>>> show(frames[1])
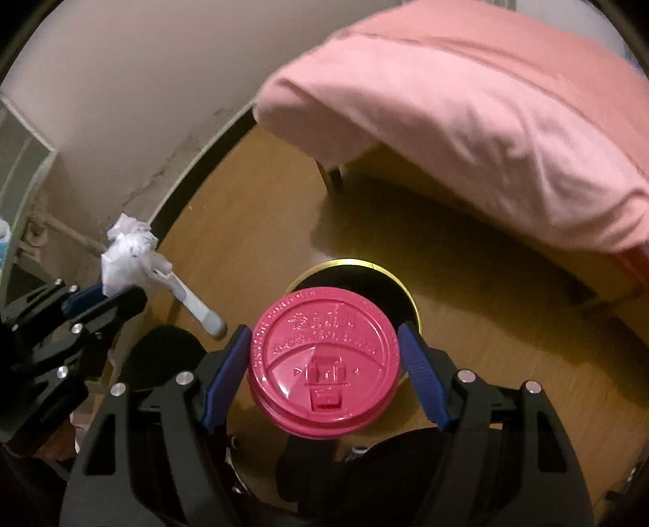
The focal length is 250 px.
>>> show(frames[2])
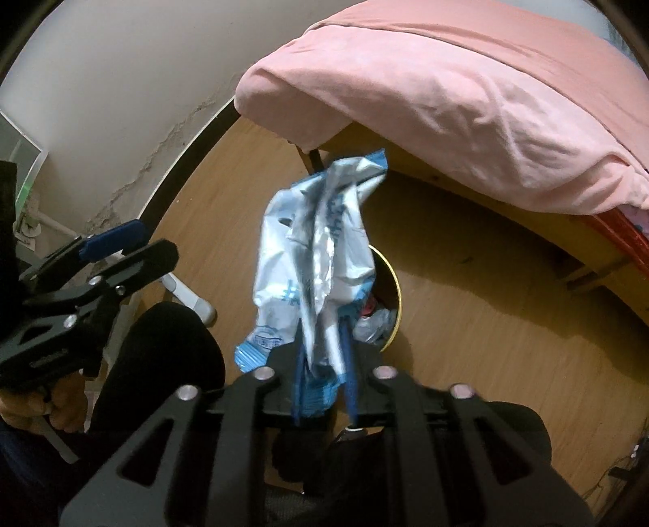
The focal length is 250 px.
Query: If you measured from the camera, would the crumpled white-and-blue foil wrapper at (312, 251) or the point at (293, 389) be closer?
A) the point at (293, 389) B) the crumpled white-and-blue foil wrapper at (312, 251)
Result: A
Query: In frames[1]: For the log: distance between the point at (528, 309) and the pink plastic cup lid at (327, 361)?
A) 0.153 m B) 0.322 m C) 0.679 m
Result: C
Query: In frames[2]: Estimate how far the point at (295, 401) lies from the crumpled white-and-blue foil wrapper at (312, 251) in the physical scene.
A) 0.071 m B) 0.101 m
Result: A
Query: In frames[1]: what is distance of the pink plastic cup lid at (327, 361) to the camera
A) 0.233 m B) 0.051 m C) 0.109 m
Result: C
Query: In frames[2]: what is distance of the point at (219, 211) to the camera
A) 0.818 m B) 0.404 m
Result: A
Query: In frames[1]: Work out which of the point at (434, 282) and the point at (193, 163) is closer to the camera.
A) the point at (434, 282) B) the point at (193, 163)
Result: A
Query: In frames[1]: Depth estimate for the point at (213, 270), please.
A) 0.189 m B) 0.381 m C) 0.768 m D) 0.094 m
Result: C
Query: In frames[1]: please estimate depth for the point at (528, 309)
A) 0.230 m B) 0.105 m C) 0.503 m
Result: C
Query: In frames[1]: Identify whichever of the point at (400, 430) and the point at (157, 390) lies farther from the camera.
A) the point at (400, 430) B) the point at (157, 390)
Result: A
